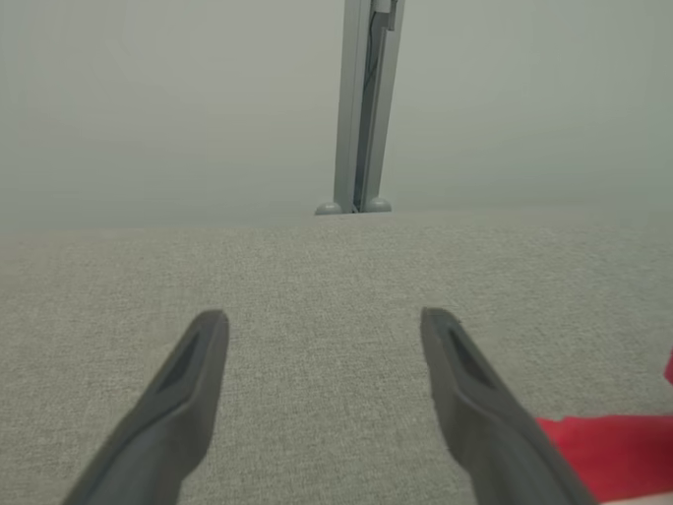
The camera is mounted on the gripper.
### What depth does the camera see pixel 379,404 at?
0.224 m

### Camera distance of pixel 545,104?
0.690 m

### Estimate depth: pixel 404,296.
0.300 m

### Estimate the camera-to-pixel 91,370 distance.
0.236 m

